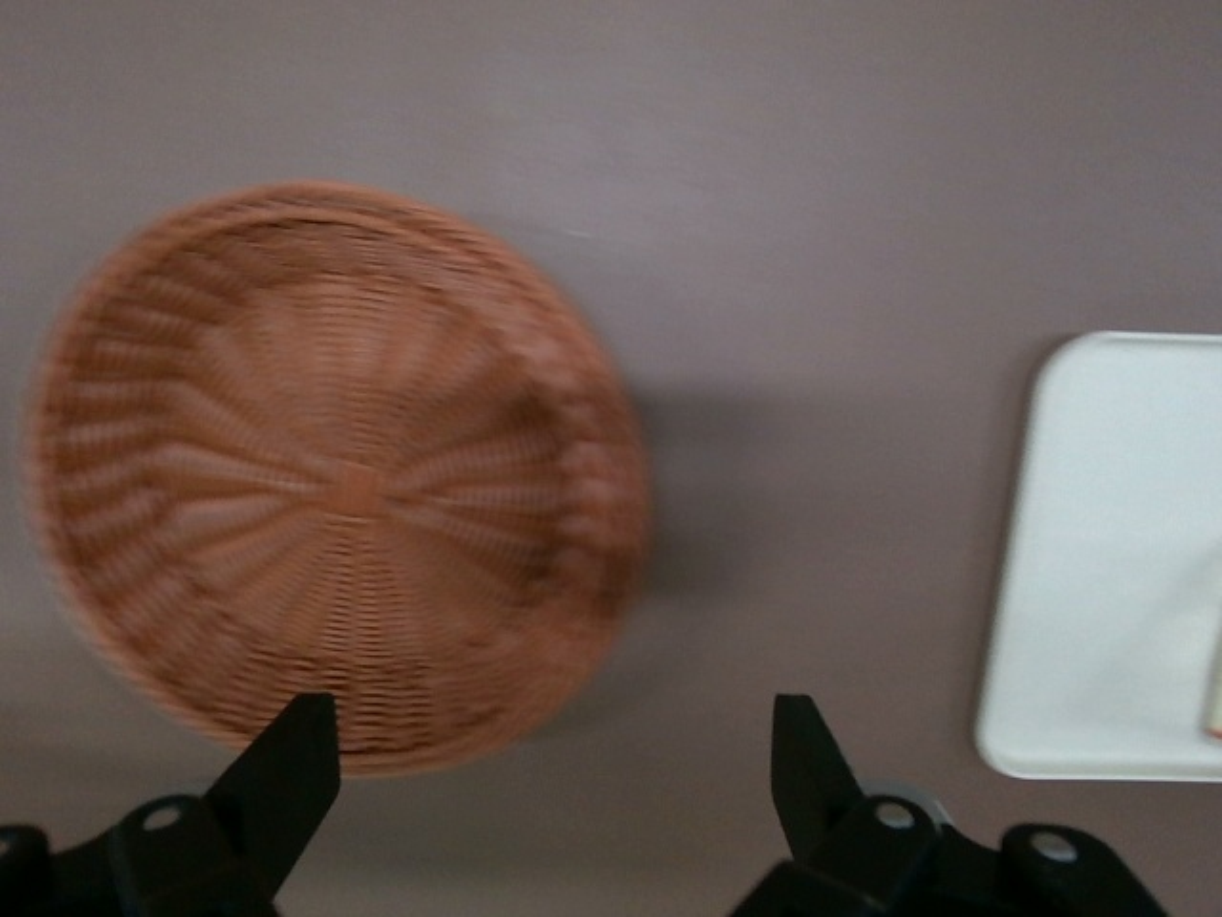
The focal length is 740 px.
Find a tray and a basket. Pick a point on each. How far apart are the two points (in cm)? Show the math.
Tray: pixel (1116, 554), depth ~ 41.7 cm
Basket: pixel (335, 470), depth ~ 38.9 cm
Difference in the image plane ~ 43.4 cm
Depth difference = 41.7 - 38.9 = 2.8 cm
Total distance = sqrt(difference in the image plane**2 + depth difference**2) = sqrt(43.4**2 + 2.8**2) = 43.5 cm
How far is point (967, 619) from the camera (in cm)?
42.8
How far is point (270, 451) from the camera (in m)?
0.386
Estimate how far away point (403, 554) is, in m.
0.400
